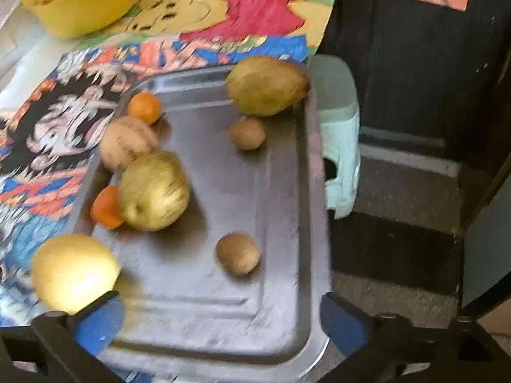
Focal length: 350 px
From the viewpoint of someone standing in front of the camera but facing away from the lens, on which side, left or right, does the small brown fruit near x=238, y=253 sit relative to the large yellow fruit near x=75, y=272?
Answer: Right.
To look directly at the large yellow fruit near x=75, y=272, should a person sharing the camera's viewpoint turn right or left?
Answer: Left.
